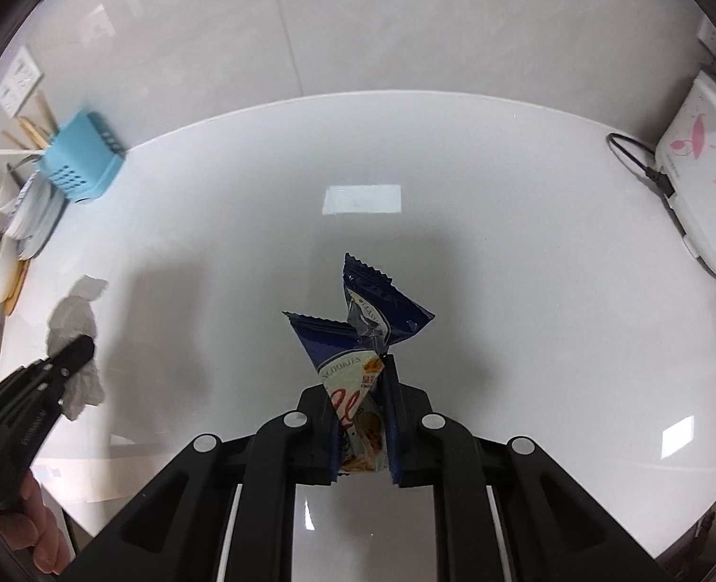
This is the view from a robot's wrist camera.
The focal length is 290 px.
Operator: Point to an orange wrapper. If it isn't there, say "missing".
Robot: missing
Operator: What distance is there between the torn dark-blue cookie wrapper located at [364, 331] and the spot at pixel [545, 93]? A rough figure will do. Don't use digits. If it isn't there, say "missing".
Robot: Three hundred seventy-one millimetres
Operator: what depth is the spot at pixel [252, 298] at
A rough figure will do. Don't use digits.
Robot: Two hundred five millimetres
